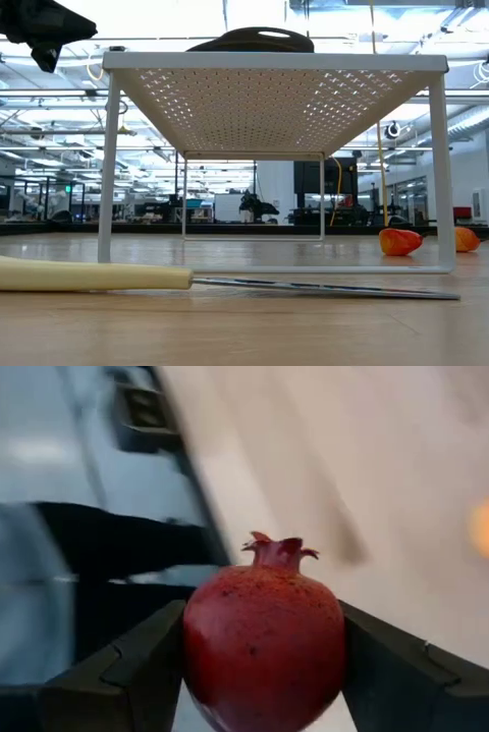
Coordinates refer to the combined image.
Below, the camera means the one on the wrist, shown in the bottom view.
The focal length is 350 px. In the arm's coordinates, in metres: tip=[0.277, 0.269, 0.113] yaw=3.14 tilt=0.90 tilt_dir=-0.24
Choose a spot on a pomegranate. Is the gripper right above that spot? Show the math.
Pomegranate: at (264, 641)
Spot straight below the gripper: (405, 567)
Error right in the picture ≈ 0.022 m (as if seen from straight overhead; perspective puts the point's pixel left of the landing spot)
Error up in the picture ≈ 0.003 m
Picture right, in the arm's axes = (cos(yaw), sin(yaw)) = (cos(3.14), sin(3.14)) = (-1.000, 0.002)
Picture up, in the arm's axes = (-sin(yaw), cos(yaw)) = (-0.002, -1.000)
Move = error right × picture right + error up × picture up = 0.022 × (-1.000, 0.002) + 0.003 × (-0.002, -1.000) = (-0.022, -0.003) m
Goal = tip + move = (0.277, 0.269) + (-0.022, -0.003) = (0.255, 0.266) m
Length of the move = √((-0.022)² + (-0.003)²) = 0.022 m
Lined up (within 0.02 m)? 0.022 ≥ 0.02, so no
